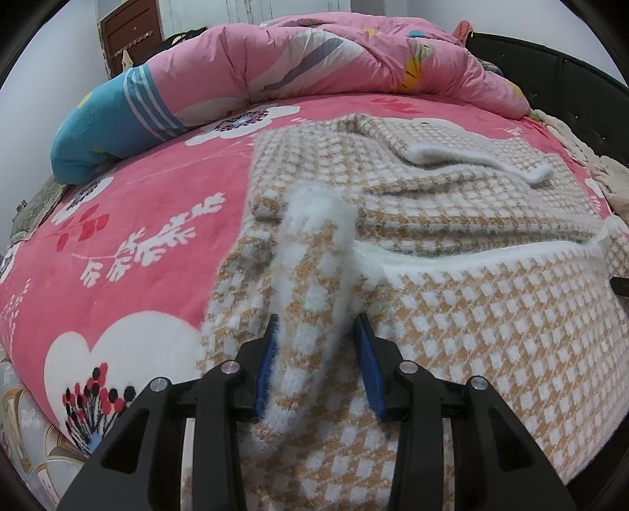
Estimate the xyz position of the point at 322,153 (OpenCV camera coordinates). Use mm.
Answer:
(7, -97, 194)

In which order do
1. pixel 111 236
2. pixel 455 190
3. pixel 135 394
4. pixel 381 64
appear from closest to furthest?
1. pixel 135 394
2. pixel 455 190
3. pixel 111 236
4. pixel 381 64

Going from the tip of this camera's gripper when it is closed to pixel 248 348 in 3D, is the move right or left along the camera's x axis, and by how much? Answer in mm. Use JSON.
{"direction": "left", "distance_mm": 26}

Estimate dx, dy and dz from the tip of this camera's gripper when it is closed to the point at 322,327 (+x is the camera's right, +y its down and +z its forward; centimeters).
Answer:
(0.3, -1.0, -3.5)

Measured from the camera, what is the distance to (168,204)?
0.753 feet

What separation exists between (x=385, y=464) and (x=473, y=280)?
0.360ft

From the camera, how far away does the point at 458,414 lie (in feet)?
0.199

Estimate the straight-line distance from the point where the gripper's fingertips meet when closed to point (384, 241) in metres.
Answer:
0.065

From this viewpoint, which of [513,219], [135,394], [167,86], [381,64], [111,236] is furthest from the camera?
[381,64]

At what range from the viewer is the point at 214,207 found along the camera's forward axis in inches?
8.32

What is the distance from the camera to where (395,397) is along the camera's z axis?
0.220 feet

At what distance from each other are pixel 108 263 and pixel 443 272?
0.942 feet

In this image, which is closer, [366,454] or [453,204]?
[366,454]

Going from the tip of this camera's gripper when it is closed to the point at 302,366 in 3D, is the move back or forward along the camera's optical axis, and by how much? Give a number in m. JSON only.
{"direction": "back", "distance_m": 0.045}

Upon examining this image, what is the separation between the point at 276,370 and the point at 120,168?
644 millimetres

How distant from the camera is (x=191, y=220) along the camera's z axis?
20.4 cm

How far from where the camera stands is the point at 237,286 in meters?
0.126

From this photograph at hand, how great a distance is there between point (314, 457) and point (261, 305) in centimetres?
7.7

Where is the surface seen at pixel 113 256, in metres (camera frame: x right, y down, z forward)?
(-0.209, -0.009, 0.185)

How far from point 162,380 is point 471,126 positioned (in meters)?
0.576

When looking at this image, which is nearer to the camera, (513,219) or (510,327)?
(510,327)

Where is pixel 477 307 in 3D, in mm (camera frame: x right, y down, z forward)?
(90, 24, 111)

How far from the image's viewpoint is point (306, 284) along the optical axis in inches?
3.83

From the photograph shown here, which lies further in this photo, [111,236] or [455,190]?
[111,236]

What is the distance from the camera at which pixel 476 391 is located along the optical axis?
0.060 metres

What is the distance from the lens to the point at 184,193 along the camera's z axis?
0.238m

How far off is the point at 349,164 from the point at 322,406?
0.553ft
